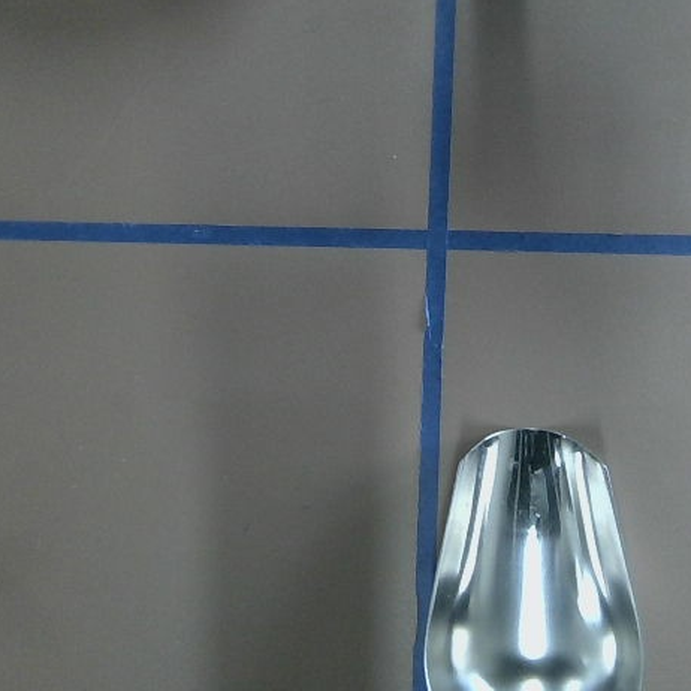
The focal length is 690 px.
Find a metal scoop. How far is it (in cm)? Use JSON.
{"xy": [533, 607], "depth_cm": 32.8}
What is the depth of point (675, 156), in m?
0.349
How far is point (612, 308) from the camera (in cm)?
35.0
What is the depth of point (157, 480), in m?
0.360
